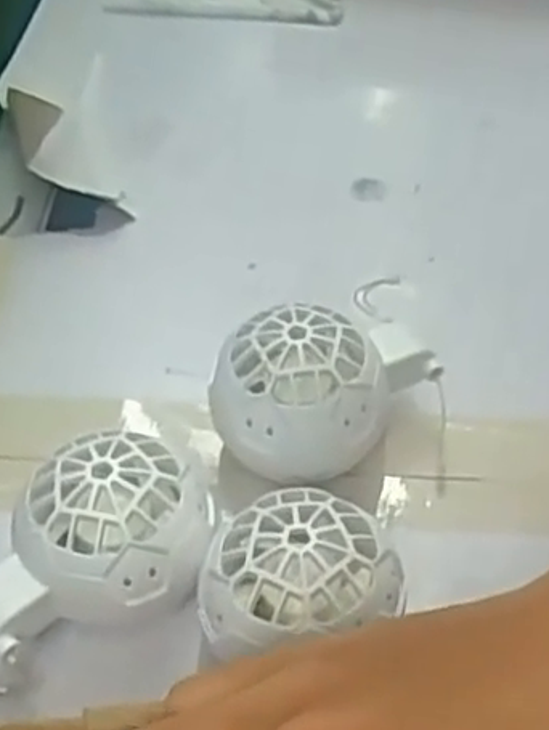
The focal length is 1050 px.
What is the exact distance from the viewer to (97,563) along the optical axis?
0.317 metres

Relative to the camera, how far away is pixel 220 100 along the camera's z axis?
1.768 feet

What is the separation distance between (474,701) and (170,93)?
398mm

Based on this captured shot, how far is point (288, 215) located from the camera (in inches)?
19.06

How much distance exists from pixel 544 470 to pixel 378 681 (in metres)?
0.189

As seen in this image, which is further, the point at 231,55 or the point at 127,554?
the point at 231,55

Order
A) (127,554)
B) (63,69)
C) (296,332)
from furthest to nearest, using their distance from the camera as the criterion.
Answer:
(63,69) → (296,332) → (127,554)

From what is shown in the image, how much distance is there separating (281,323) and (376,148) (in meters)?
0.184

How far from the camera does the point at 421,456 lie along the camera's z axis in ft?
1.281

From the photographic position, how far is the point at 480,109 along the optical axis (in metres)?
0.532

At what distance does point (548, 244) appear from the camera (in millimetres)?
476

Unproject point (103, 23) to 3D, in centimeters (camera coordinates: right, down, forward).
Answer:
(-9.1, -18.4, 58.1)

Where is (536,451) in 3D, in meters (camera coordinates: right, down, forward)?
(0.101, 0.033, 0.394)

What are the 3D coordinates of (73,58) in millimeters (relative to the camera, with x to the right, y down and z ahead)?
(-101, -155, 548)

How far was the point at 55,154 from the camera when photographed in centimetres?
47.8

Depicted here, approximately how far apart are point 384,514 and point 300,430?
0.049 metres

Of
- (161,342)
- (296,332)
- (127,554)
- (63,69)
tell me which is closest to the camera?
(127,554)

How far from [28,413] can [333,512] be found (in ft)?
0.505

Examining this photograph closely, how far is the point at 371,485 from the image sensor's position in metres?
0.389

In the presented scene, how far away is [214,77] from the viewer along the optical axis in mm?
551

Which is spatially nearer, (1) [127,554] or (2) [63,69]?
(1) [127,554]

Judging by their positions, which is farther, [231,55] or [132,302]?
[231,55]

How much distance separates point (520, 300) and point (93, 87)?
237mm
